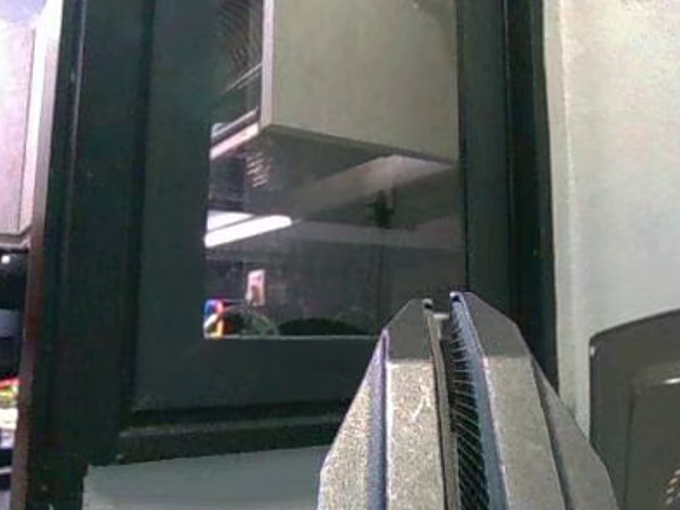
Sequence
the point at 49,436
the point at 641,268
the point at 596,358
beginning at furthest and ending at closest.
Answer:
1. the point at 641,268
2. the point at 596,358
3. the point at 49,436

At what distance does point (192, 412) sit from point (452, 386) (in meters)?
0.598

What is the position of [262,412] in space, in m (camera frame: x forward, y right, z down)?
(0.693, -0.076, 0.153)

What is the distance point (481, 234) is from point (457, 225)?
35 mm

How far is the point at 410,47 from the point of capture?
36.28 inches

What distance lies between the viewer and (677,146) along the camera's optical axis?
2.606ft

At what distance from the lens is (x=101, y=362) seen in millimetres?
606

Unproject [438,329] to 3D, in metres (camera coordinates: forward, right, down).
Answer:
(0.100, 0.014, 0.011)

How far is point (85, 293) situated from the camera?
603mm

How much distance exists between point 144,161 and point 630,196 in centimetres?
57.4

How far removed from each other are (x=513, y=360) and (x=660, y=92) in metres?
0.845

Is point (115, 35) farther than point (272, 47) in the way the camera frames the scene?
No

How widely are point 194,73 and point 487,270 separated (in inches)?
17.06

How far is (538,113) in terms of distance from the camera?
93.1cm

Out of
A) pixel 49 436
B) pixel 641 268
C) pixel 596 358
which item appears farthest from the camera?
pixel 641 268

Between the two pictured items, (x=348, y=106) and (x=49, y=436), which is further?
(x=348, y=106)

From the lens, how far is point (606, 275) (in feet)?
2.849

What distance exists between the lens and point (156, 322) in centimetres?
64.2

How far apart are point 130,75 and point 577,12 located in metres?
0.621

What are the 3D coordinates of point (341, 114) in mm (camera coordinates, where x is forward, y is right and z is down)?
(855, 2, -173)

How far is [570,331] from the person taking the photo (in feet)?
2.904

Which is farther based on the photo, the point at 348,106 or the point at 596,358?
the point at 348,106

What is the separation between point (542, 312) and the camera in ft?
2.878
